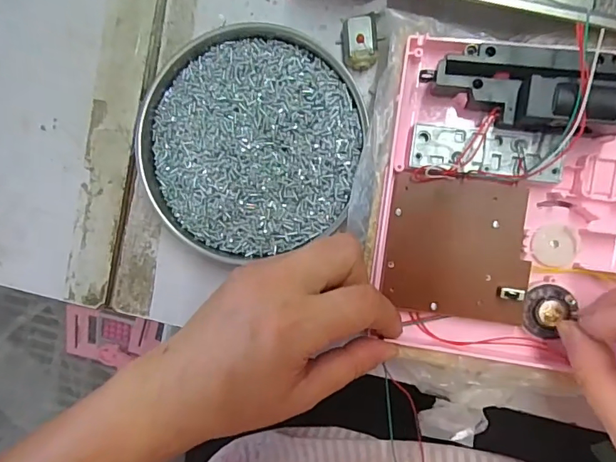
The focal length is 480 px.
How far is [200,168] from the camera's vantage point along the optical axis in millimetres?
283

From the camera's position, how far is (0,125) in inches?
12.21

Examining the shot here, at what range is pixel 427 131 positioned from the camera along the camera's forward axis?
25.0cm

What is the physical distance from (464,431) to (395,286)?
8.2cm

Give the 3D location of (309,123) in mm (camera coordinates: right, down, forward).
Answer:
(1, -64, 281)

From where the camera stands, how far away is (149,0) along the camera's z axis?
0.29 m

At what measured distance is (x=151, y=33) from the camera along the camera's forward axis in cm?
29.6

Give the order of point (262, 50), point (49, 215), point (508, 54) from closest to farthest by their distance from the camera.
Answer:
point (508, 54), point (262, 50), point (49, 215)

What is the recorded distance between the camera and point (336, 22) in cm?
28.9

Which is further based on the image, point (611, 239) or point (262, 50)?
point (262, 50)

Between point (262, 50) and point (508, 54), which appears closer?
point (508, 54)

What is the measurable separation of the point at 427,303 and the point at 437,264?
2.2 cm

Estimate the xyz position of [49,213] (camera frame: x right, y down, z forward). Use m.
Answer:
(-0.170, -0.012, 0.313)

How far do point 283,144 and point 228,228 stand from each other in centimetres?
6.0

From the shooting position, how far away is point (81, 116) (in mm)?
304

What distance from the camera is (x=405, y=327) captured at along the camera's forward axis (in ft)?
0.87

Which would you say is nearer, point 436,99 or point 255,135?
point 436,99

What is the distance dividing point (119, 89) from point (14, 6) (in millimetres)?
88

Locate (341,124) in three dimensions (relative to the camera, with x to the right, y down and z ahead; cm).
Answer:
(1.9, -6.1, 27.5)

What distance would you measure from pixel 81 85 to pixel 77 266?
0.382 ft

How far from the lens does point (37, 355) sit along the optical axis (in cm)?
101.9

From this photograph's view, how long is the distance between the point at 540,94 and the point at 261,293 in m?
0.16

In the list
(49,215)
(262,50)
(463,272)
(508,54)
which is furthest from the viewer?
(49,215)
